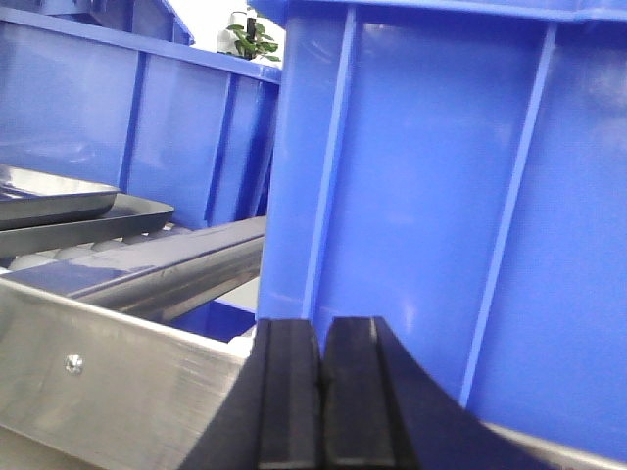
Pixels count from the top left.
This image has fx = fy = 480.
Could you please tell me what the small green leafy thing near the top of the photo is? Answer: It looks like a plant.
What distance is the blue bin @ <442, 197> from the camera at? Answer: It's roughly 187 mm from the lens.
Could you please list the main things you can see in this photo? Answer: There are tall blue plastic panels, silver metal trays and rails, a bit of green plant, and dark gripper fingers.
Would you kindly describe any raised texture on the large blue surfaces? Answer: The blue surfaces have raised, roughly vertical ribs running along them.
